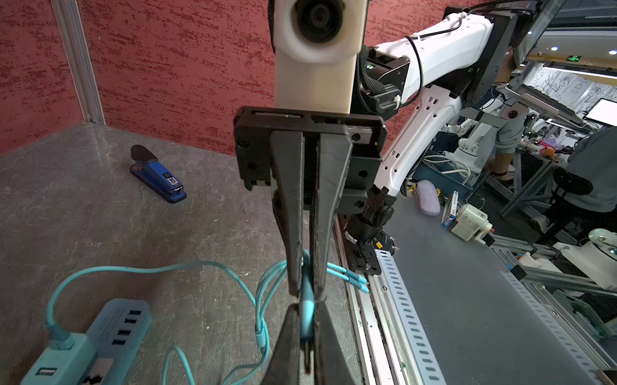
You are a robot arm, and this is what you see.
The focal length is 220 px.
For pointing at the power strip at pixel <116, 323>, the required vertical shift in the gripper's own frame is down.
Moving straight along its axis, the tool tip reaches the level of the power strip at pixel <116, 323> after 10.0 centimetres.
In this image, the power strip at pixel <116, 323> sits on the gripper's left.
